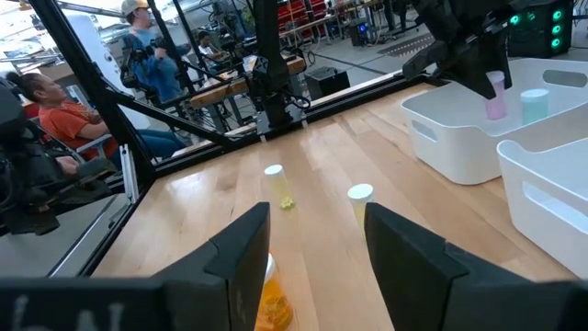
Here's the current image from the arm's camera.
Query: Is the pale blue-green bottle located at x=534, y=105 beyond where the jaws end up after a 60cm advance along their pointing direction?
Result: No.
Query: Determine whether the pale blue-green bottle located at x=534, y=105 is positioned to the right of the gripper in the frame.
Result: Yes.
